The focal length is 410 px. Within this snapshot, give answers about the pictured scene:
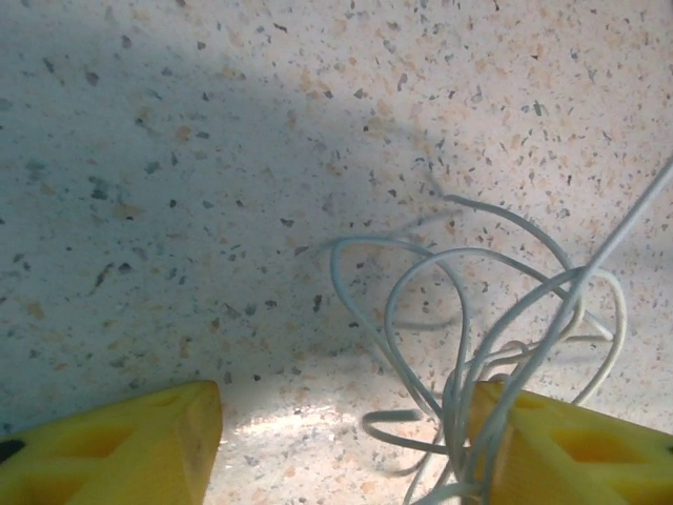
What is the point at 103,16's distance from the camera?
7.6 centimetres

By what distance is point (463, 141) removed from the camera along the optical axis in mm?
120

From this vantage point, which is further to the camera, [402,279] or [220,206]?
[402,279]

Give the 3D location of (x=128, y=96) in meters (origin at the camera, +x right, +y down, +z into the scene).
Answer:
(-0.041, -0.030, 0.079)

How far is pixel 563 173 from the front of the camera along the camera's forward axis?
0.142 meters

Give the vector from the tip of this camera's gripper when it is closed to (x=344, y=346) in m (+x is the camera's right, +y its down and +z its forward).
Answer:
(0.001, -0.009, 0.015)

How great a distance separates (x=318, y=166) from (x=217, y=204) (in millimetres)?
26

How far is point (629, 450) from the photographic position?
0.063 metres

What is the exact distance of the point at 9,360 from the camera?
7.5 cm

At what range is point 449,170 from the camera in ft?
0.389

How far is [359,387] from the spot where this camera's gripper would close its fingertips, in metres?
0.019

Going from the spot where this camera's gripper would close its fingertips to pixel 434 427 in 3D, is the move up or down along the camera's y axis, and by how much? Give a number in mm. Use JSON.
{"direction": "down", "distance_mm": 20}

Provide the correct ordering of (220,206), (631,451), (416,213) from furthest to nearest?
(416,213), (220,206), (631,451)

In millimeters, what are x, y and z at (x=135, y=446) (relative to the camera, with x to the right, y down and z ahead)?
(-31, 30, 63)

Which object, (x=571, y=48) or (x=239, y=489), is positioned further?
(x=571, y=48)

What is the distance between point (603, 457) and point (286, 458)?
70 millimetres

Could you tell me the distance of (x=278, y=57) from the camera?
0.092m

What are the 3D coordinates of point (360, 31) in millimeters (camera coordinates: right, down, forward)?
(6, -55, 101)

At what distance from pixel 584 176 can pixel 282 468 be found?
0.140 metres

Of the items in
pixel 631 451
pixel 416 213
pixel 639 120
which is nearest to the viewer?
pixel 631 451

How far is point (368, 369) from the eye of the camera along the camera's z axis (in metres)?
0.113

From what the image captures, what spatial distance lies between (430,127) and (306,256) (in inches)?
1.99

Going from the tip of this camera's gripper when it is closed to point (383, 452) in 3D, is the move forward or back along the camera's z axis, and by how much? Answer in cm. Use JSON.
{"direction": "forward", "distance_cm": 2.5}

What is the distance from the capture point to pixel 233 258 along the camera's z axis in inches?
3.64

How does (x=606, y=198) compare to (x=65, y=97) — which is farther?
(x=606, y=198)

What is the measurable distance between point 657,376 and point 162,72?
23.3 cm

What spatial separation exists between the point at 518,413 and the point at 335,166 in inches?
2.62
